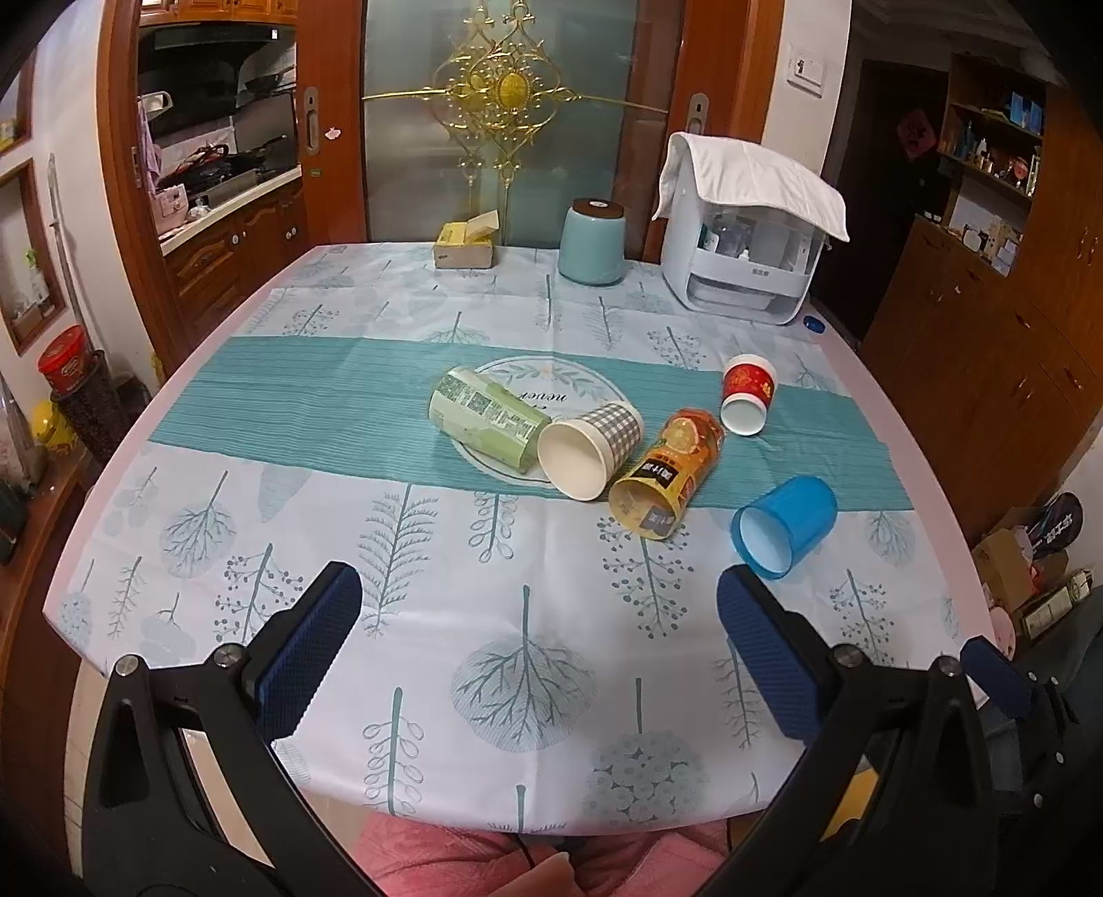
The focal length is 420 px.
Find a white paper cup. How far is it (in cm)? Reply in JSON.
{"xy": [580, 452], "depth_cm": 36.4}
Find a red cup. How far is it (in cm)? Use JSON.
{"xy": [749, 375], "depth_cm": 45.0}
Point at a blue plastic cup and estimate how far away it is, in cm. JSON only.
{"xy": [779, 528], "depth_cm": 31.0}
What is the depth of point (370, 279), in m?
0.672
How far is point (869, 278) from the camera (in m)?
2.189
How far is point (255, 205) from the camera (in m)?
1.331
